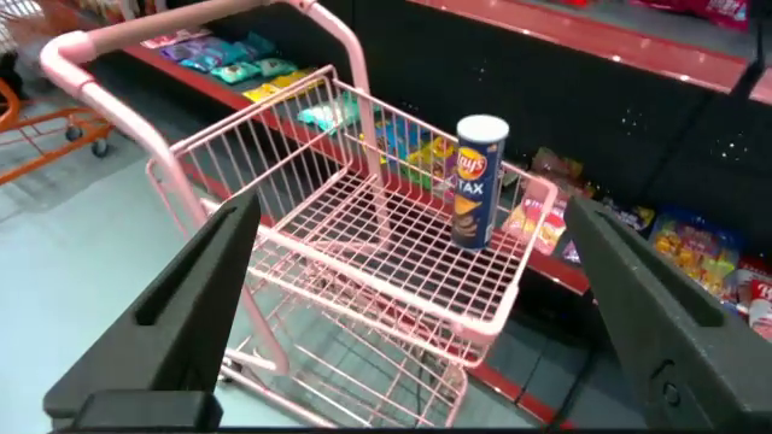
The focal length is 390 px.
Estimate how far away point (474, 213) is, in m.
0.592
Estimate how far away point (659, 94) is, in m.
0.777
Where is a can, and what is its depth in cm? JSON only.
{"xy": [478, 181], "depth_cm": 54.9}
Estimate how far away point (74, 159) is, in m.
1.718
